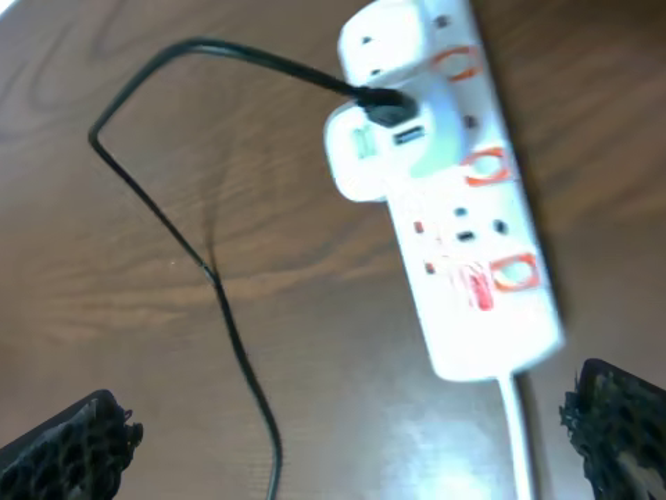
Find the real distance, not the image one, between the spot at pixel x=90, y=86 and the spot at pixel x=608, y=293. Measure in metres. 0.424
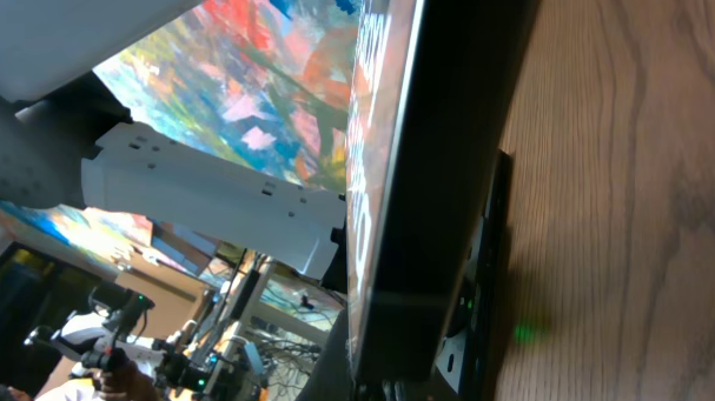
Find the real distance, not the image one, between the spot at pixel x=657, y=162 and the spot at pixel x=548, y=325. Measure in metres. 0.154
